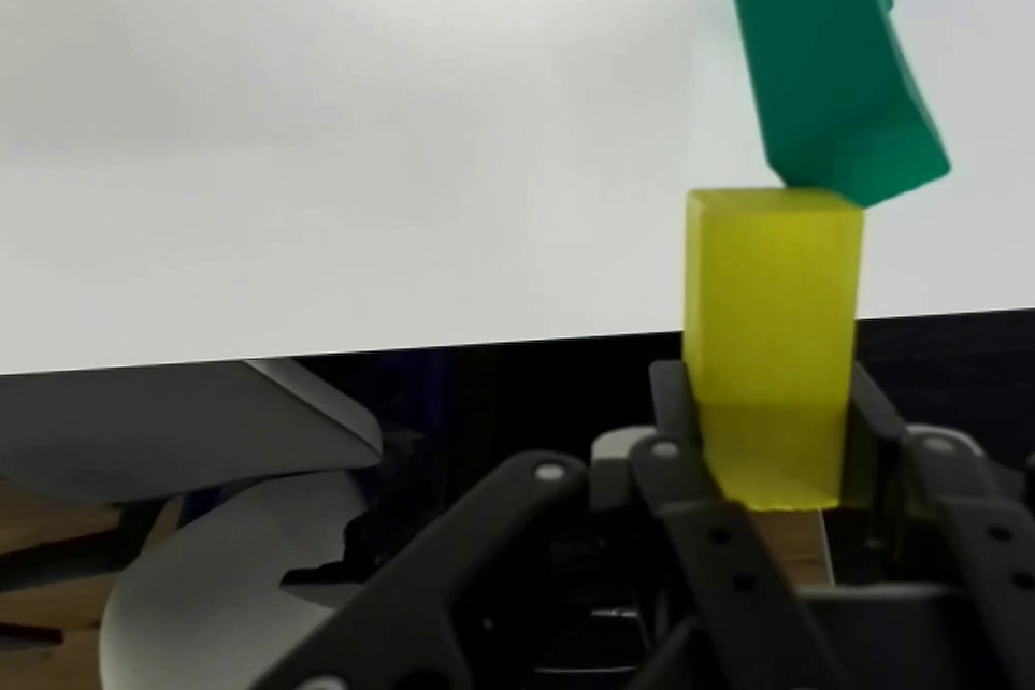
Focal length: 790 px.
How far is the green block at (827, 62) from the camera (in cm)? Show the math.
Actual span ≈ 3.0 cm
Opposite edges: (752, 89), (897, 39)
Span in pixels = √((897 - 752)² + (89 - 39)²) = 153 px
Distance from the camera = focal length × actual span / span in pixels = 790 × 3.0 / 153 = 15.5 cm
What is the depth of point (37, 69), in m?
0.202
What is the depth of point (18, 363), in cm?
33.2
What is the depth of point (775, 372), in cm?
14.6
